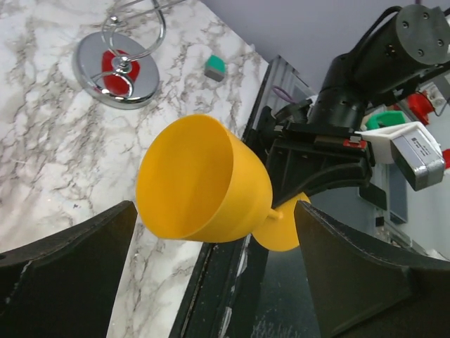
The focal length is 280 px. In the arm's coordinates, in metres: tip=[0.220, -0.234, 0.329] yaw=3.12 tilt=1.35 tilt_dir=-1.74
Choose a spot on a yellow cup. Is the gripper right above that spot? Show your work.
Yellow cup: pixel (204, 189)
Spot straight below the gripper: (175, 227)
Offset right in the picture ≈ 0.020 m
Offset up in the picture ≈ 0.030 m
Picture right, in the arm's axes = (cos(yaw), sin(yaw)) = (cos(3.12), sin(3.12)) = (-1.000, 0.022)
Picture up, in the arm's axes = (-sin(yaw), cos(yaw)) = (-0.022, -1.000)
Move = offset right × picture right + offset up × picture up = 0.020 × (-1.000, 0.022) + 0.030 × (-0.022, -1.000) = (-0.021, -0.030) m
New position = tip + move = (0.220, -0.234) + (-0.021, -0.030) = (0.199, -0.264) m
Length of the move = √((-0.021)² + (-0.030)²) = 0.037 m
Lined up (within 0.02 m)? 0.037 ≥ 0.02, so no
